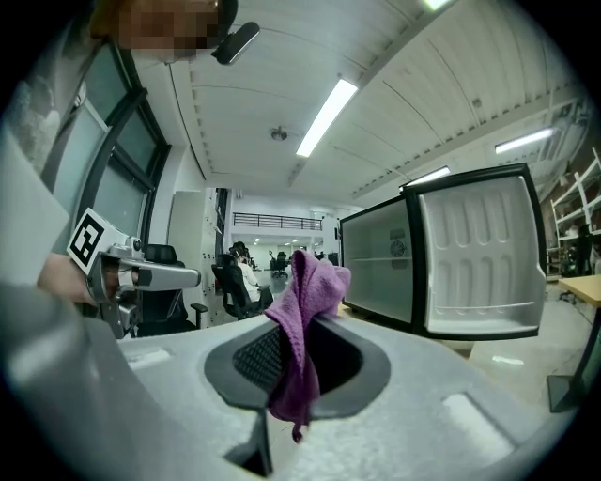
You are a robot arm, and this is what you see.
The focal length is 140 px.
Tell me the distance from the viewpoint to point (416, 188).
323 millimetres from the camera.
What is the true 3D distance from point (179, 314) to point (272, 308)?
That's roughly 1445 millimetres.
Is it the case that point (423, 240) is closer to the camera than point (179, 314)?
Yes.
how far is point (408, 147) from point (423, 240) in real life
Straight line: 2696 millimetres.
How far is point (170, 234) away from point (416, 188)?
2017 millimetres or so.
Is point (408, 147) located more distant from the camera compared to point (170, 234)?
Yes.
Which one is closer to the lens, point (241, 298) or point (272, 308), in this image?
Point (272, 308) is closest.
